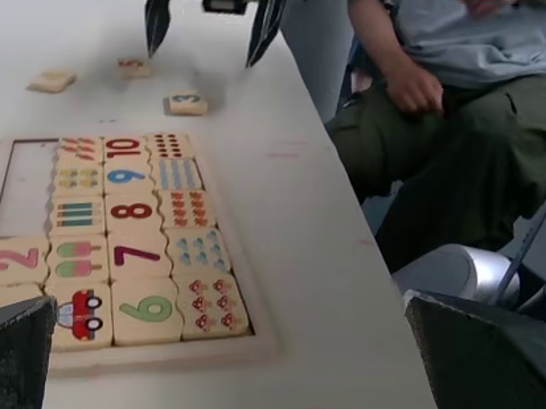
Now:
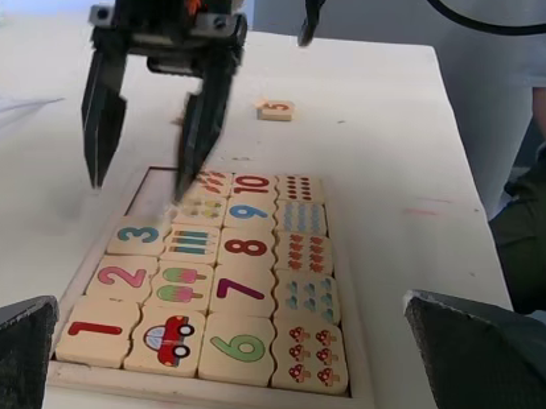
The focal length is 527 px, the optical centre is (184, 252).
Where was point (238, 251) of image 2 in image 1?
[125, 216]
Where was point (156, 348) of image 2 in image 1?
[69, 326]
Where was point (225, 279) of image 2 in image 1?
[119, 246]
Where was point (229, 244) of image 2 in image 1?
[115, 211]
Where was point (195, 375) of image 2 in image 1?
[112, 344]
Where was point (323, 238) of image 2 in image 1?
[200, 192]
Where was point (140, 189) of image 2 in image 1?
[10, 166]
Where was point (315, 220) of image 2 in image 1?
[189, 176]
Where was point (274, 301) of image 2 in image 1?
[169, 260]
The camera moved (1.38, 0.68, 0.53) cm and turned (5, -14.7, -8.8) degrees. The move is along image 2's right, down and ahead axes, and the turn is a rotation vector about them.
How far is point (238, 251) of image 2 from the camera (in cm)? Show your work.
Same point in image 1: (125, 216)
Lens distortion: small
Without the rotation = (125, 216) rotated by (-5, 14.7, 8.8) degrees = (263, 264)
Shift in x = 263 - 238 = 25 px
Pixels from centre = 263 - 184 = 79 px
Depth = (focal length × move right - pixels from centre × move ahead) / shift = (527 × 1.38 - 79 × 0.53) / 25 = (727.26 - 41.87) / 25 = 685.39 / 25 = 27.4 cm
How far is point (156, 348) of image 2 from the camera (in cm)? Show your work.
Same point in image 1: (69, 326)
Lens distortion: small
Without the rotation = (69, 326) rotated by (-5, 14.7, 8.8) degrees = (192, 363)
Shift in x = 192 - 156 = 36 px
Pixels from centre = 192 - 184 = 8 px
Depth = (focal length × move right - pixels from centre × move ahead) / shift = (527 × 1.38 - 8 × 0.53) / 36 = (727.26 - 4.24) / 36 = 723.02 / 36 = 20.1 cm
